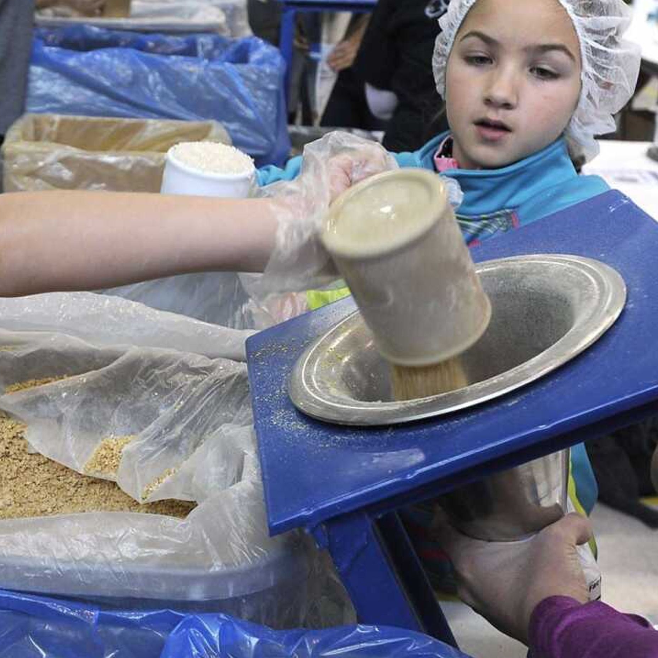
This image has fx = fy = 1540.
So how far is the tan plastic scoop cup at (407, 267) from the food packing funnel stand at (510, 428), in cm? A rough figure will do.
13 cm
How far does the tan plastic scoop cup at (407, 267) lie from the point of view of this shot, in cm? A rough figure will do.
104 cm
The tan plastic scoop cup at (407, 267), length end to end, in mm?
136 mm
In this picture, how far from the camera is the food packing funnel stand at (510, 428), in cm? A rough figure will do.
98 cm
